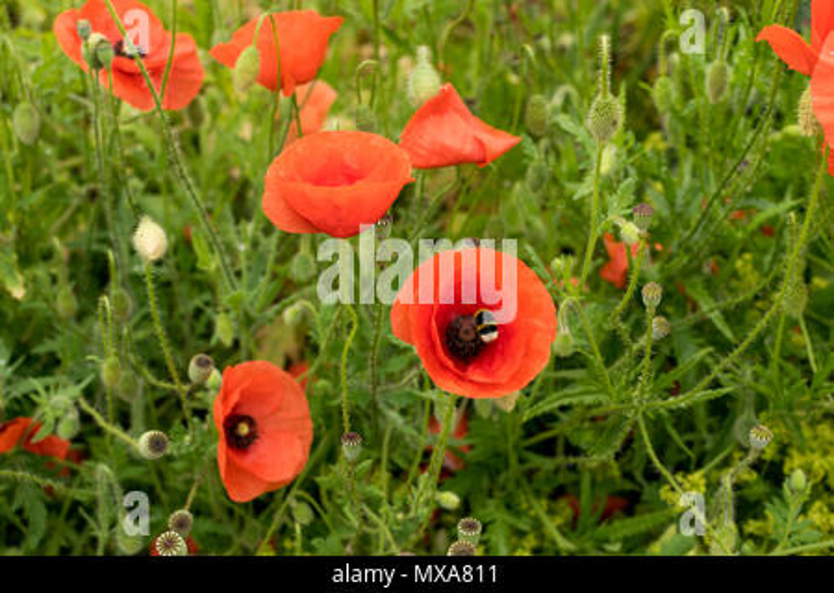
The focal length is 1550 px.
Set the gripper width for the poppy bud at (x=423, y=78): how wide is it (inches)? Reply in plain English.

Around 0.6 in across.

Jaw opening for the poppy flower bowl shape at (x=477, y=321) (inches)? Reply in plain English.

I'd estimate 2.6 in.

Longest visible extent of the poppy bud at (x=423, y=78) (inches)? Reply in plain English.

1.1 in.

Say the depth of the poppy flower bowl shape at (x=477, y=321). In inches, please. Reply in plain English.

About 26.2 in.

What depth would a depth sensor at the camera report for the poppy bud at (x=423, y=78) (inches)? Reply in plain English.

Maybe 28.6 in.

